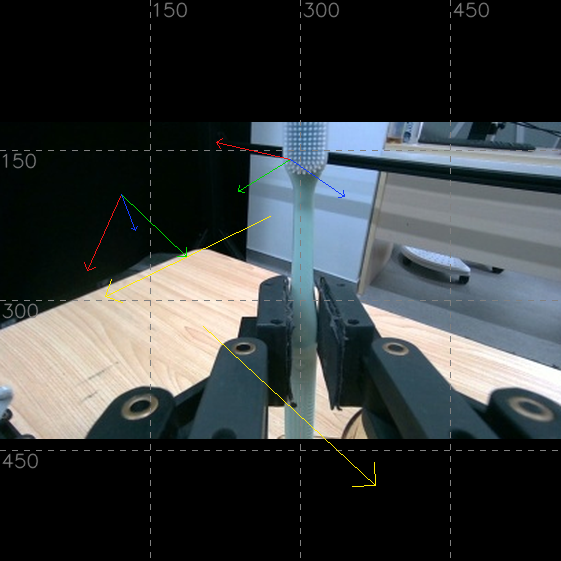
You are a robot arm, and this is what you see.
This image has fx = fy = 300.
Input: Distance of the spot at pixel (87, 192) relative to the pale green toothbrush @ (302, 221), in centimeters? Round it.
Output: about 142 centimetres
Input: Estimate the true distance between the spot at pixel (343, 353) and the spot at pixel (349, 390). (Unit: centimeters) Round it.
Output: about 1 centimetre
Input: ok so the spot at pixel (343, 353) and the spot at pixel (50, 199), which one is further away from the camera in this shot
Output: the spot at pixel (50, 199)
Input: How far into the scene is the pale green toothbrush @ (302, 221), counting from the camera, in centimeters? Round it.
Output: about 9 centimetres
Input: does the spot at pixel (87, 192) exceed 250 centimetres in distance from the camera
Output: no
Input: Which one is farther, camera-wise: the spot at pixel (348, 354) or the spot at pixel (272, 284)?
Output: the spot at pixel (272, 284)
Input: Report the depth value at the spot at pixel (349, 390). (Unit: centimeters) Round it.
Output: about 8 centimetres
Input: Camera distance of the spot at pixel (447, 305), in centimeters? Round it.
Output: about 162 centimetres
